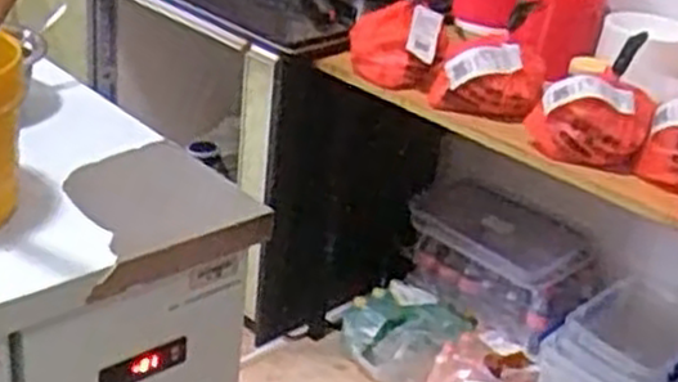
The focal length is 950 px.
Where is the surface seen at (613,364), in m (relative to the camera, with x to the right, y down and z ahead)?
(0.509, 0.324, 1.803)

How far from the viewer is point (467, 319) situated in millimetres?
2113

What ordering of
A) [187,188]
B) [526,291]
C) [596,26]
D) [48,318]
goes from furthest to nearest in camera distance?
[526,291] > [596,26] > [187,188] > [48,318]

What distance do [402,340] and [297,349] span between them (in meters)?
0.256

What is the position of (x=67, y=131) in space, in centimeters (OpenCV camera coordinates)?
(-43.6, -9.5, 149.9)

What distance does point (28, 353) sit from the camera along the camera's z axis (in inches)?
42.80

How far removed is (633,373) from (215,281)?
89.9cm

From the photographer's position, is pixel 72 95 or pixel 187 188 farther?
pixel 72 95

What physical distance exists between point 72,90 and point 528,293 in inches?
40.85

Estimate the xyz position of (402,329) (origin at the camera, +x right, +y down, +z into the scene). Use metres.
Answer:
(0.138, 0.306, 2.094)

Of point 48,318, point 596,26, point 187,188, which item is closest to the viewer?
point 48,318

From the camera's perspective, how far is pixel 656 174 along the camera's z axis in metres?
1.554

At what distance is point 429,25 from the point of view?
1849 mm

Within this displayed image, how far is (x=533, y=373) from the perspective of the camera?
1961mm

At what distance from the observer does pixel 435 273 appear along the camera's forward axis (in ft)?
7.121

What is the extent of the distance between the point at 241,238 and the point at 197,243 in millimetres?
57

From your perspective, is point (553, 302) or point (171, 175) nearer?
point (171, 175)

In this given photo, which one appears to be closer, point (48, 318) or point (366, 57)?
point (48, 318)

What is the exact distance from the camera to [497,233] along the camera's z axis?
2.184 metres

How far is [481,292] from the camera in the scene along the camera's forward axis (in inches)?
81.87

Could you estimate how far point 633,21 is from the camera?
1728 millimetres

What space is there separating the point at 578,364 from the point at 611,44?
592 millimetres

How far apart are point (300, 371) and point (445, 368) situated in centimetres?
33.5
